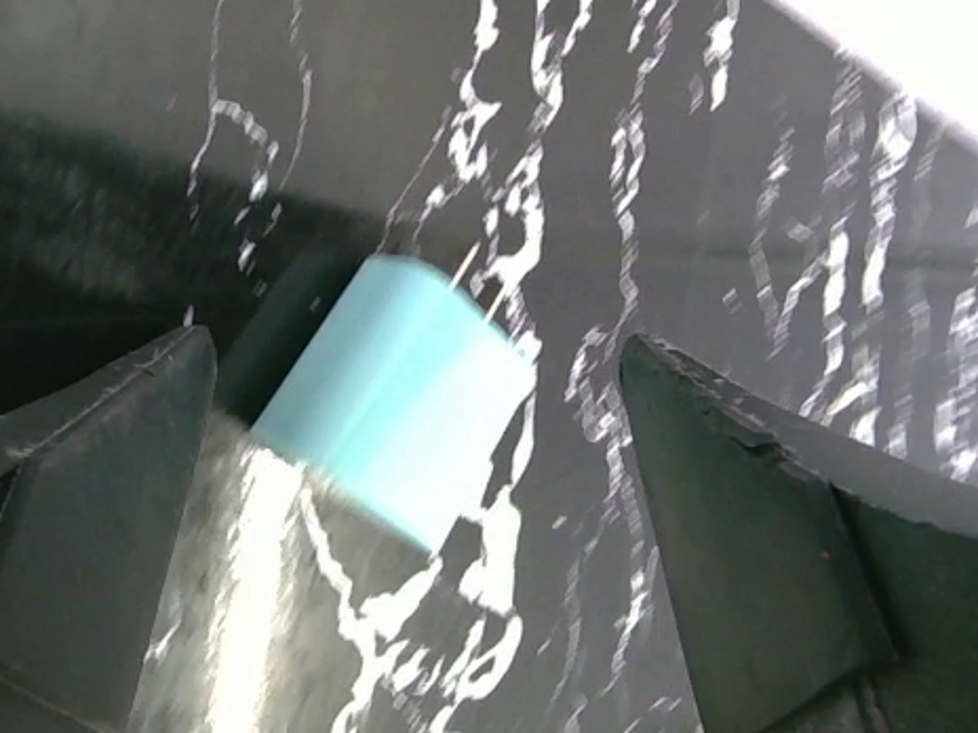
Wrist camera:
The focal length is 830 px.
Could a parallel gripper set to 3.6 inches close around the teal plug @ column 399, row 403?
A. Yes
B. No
A.
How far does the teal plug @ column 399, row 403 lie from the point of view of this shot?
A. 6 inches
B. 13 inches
A.
